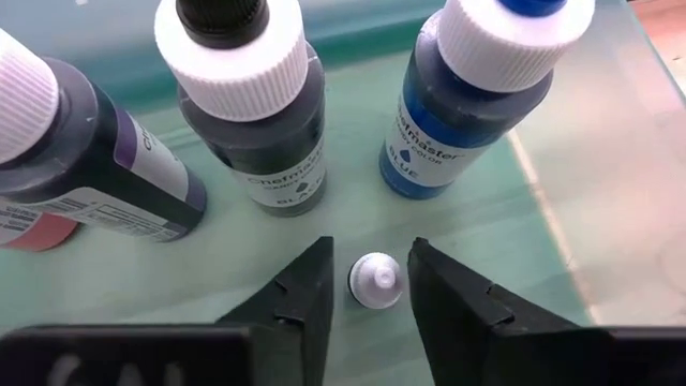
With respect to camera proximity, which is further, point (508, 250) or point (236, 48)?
point (508, 250)

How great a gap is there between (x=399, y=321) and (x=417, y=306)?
0.159 ft

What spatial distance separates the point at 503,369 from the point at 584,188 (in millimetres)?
136

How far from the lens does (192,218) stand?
0.14 metres

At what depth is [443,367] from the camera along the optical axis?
3.14 inches

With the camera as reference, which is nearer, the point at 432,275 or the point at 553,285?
the point at 432,275

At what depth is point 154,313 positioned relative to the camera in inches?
5.39

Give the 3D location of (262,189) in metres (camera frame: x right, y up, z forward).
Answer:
(-0.026, 0.002, 0.108)

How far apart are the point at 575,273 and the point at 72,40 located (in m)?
0.25

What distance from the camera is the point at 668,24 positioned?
0.609ft

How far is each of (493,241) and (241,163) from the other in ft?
0.37

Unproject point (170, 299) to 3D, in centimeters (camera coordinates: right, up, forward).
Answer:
(-7.0, -4.2, 13.9)

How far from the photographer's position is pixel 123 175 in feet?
0.30

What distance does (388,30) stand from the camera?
16.2 centimetres

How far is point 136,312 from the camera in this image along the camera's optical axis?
0.14 metres

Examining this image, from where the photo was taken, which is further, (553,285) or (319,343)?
(553,285)

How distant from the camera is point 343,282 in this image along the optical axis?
0.14m

